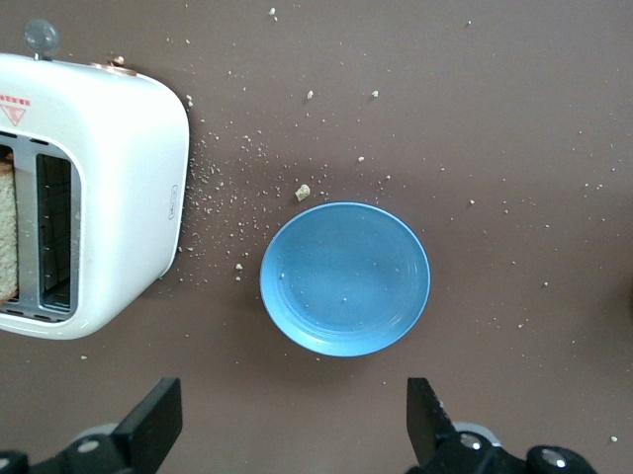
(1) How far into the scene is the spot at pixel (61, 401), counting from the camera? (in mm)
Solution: 542
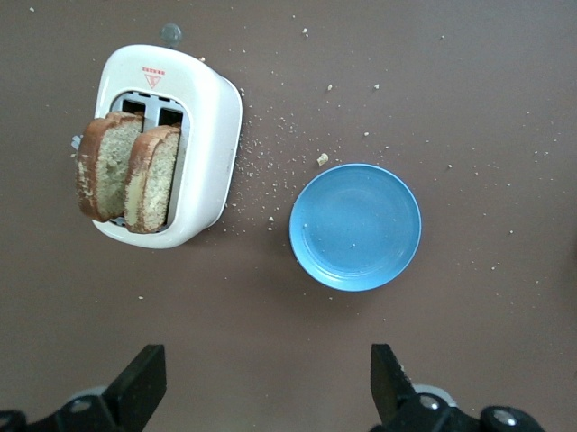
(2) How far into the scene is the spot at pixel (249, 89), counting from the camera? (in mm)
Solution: 512
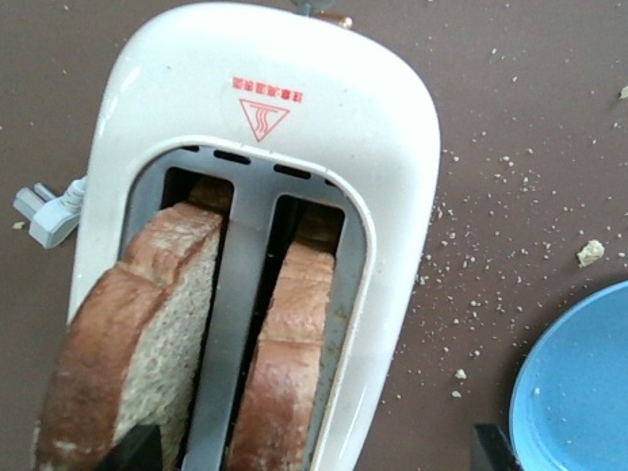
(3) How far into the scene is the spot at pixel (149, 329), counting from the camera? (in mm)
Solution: 143
